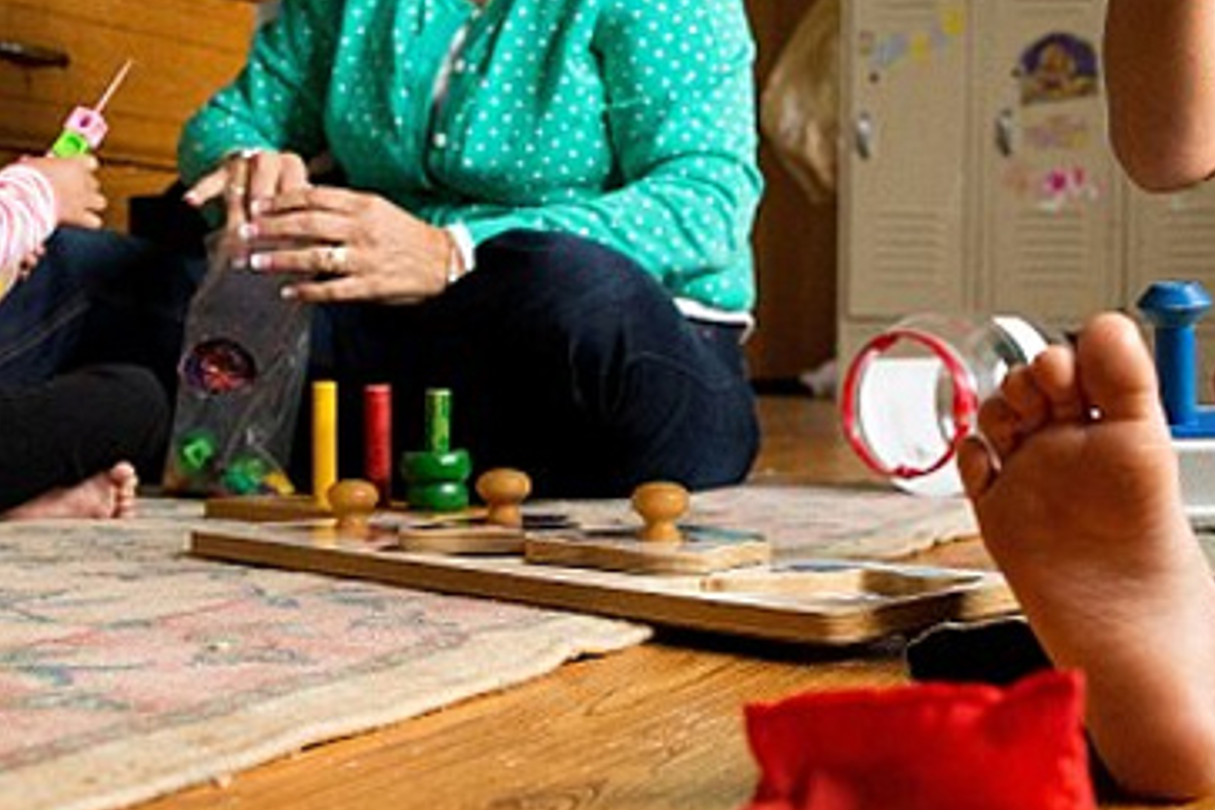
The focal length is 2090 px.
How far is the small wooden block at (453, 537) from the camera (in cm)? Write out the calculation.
Edge pixels: (395, 537), (525, 537)
True size ≈ 7.3 cm
Size in the image = 525 - 395 = 130 px
Depth = focal length · true size / size in the image = 2090 · 7.3 / 130 = 117.4 cm
